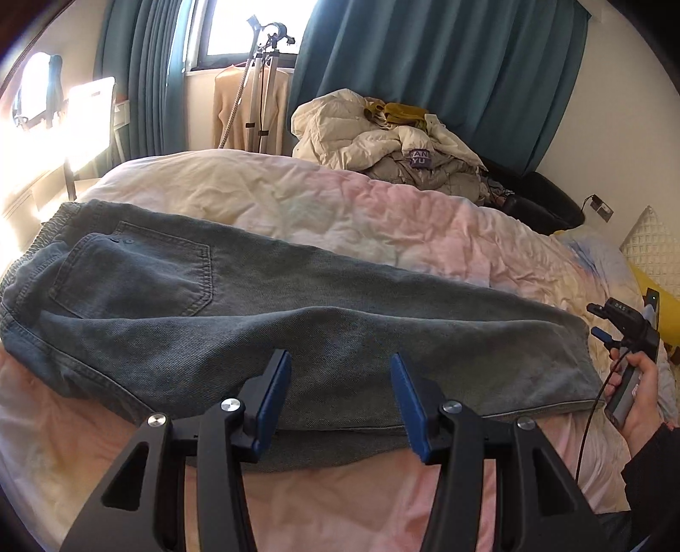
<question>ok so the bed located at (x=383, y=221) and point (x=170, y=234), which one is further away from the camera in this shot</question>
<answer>The bed located at (x=383, y=221).</answer>
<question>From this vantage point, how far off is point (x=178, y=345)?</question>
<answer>14.5cm.</answer>
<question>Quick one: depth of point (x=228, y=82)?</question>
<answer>88.3cm.</answer>
